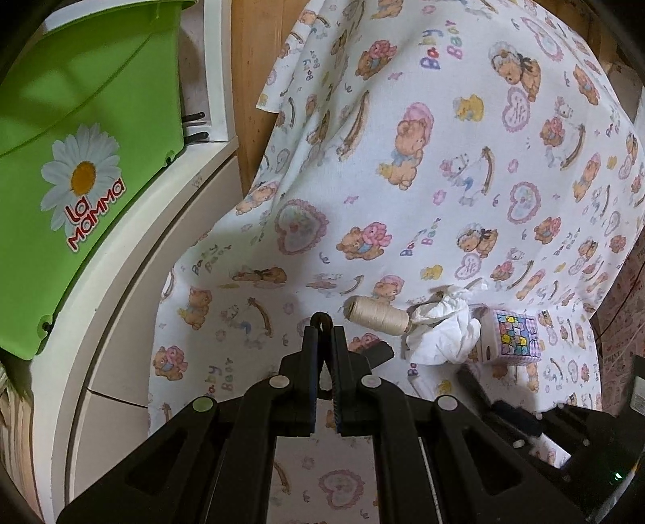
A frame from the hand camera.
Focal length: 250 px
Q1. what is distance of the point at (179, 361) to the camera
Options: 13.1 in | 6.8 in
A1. 6.8 in

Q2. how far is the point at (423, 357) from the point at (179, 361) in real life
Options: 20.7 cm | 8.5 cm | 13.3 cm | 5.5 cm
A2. 20.7 cm

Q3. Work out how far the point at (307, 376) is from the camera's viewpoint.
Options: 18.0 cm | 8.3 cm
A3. 8.3 cm

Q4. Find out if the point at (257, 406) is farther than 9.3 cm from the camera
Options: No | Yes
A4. No

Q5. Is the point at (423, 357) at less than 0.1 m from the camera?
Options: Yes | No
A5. No

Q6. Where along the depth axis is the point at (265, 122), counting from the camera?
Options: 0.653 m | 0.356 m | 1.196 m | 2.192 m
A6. 0.356 m

